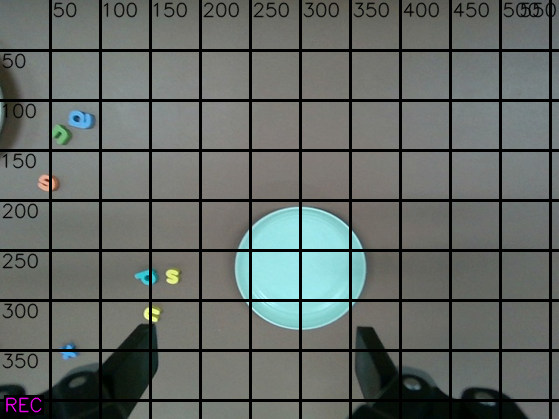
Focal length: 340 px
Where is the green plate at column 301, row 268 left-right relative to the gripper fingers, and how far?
5 cm to the right

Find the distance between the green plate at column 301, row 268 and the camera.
about 54 cm

